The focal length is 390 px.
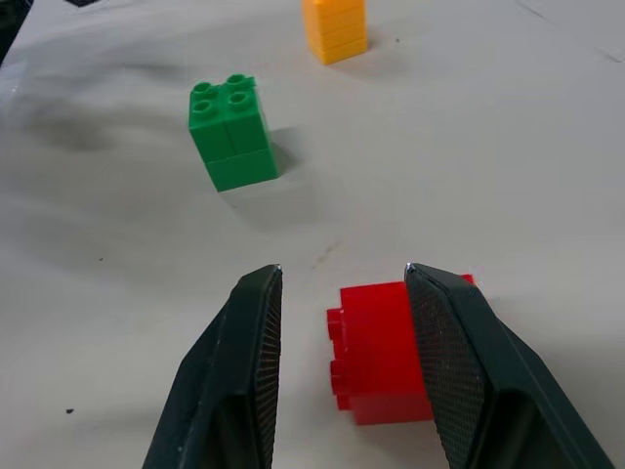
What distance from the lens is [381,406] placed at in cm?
9.3

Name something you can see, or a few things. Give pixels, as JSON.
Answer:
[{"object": "red cube", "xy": [376, 356]}]

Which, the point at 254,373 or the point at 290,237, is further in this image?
the point at 290,237

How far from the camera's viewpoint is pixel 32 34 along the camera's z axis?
327 mm

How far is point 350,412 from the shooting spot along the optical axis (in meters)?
0.104

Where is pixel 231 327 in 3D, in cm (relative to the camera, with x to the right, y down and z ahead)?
(-1.4, 1.7, 7.0)

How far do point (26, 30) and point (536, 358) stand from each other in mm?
445

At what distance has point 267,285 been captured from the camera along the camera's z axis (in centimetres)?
8.1

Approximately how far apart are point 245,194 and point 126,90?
0.137 meters

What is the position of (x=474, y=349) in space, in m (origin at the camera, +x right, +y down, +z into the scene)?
(0.027, 0.019, 0.063)

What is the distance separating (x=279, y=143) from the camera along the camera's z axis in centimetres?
19.5

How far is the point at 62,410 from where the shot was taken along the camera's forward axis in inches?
4.84

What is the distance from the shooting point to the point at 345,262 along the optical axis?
5.74 inches

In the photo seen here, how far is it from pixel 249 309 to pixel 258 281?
0.011 m

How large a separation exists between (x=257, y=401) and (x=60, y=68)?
31.8cm

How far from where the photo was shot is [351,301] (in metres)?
0.103

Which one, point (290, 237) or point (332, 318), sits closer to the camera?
point (332, 318)

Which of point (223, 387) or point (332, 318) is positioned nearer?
point (223, 387)
